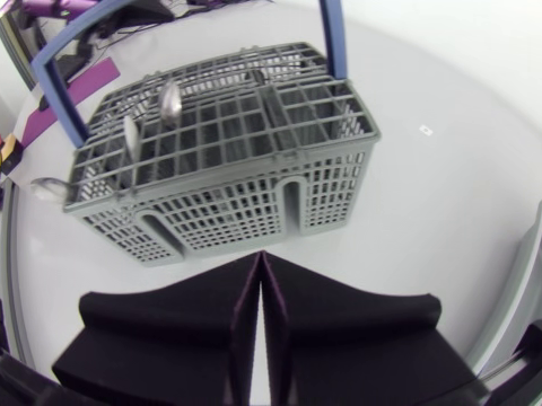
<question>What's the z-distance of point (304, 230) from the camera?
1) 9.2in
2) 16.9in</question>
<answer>1</answer>
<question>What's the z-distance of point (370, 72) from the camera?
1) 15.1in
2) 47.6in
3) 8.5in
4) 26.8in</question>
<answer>1</answer>
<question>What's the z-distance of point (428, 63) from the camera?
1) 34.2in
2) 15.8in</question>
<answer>2</answer>
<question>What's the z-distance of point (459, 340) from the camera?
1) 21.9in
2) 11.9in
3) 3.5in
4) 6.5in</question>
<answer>4</answer>
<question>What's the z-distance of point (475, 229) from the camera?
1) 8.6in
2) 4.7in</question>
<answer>1</answer>
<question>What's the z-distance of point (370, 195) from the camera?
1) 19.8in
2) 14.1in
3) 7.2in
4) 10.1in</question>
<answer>4</answer>
